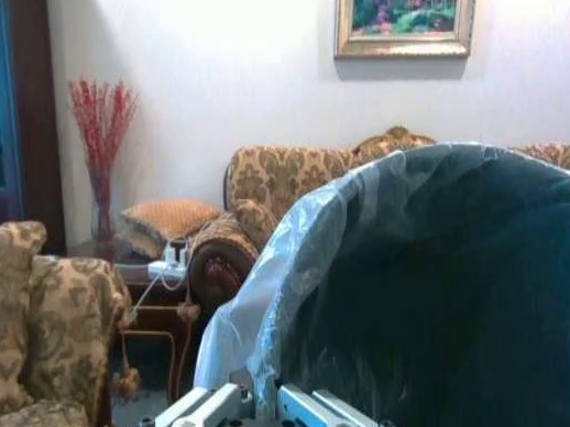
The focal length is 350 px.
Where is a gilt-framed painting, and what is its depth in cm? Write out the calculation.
Location: (379, 24)
Endpoints: (337, 25), (471, 25)
Apparent size = 471 - 337 = 134 px
Physical size ~ 79.7 cm
Distance = focal length * physical size / apparent size = 350 * 79.7 / 134 = 208.2 cm
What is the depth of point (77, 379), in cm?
93.1
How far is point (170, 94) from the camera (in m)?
2.26
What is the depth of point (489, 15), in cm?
209.4
